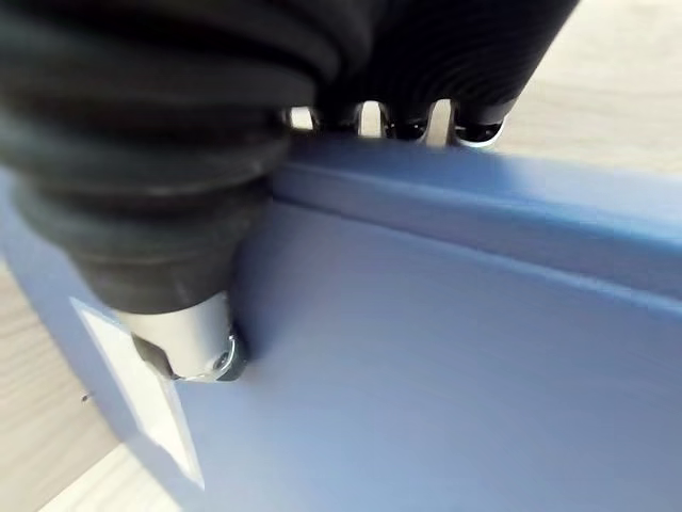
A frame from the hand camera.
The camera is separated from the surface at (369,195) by 2.6 in.
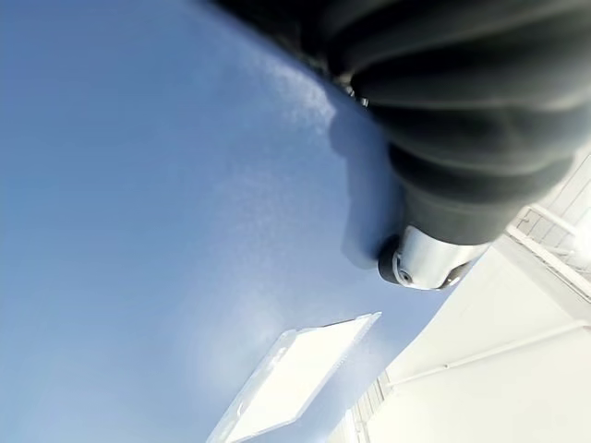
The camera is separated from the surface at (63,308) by 2.7 in.
